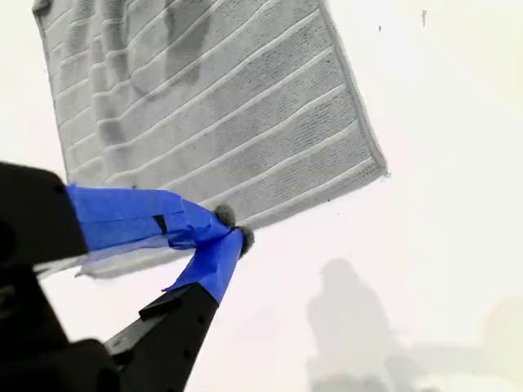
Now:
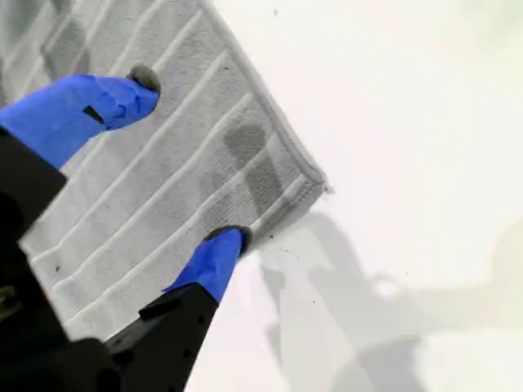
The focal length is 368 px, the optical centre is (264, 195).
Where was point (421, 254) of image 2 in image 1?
[446, 236]
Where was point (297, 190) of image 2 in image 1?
[362, 168]
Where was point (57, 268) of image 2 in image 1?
[134, 187]
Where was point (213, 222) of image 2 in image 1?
[284, 179]
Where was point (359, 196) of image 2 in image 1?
[410, 183]
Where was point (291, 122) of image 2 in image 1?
[371, 115]
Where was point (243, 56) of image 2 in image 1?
[345, 55]
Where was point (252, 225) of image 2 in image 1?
[314, 189]
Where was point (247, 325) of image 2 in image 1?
[290, 265]
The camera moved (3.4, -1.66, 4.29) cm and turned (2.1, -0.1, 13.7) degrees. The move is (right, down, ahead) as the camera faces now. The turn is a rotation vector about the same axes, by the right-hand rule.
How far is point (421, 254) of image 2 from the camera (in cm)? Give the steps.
In image 1: (446, 236)
Lens distortion: small
Without the rotation = (446, 236) rotated by (-2.1, 0.1, -13.7) degrees = (453, 205)
Disparity in y = 205 - 254 = -49 px
Pixels from centre = 205 - 195 = 10 px
Depth = (focal length × move down - pixels from centre × move ahead) / disparity = (368 × (-1.66) - 10 × 4.29) / (-49) = (-610.88 - 42.9) / (-49) = -653.78 / (-49) = 13.3 cm
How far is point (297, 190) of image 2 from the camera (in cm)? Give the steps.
In image 1: (362, 168)
Lens distortion: small
Without the rotation = (362, 168) rotated by (-2.1, 0.1, -13.7) degrees = (355, 159)
Disparity in x = 355 - 297 = 58 px
Pixels from centre = 355 - 264 = 91 px
Depth = (focal length × move right - pixels from centre × move ahead) / disparity = (368 × 3.4 - 91 × 4.29) / 58 = (1251.2 - 390.39) / 58 = 860.81 / 58 = 14.8 cm
